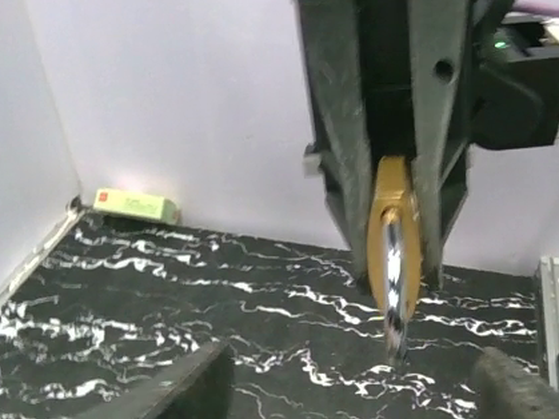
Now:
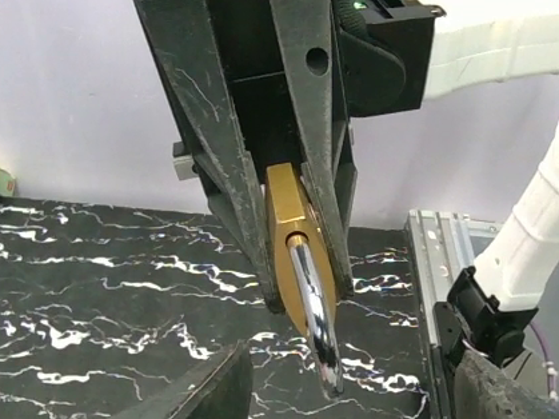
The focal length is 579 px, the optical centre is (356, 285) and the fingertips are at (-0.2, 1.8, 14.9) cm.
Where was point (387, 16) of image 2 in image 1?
[527, 55]
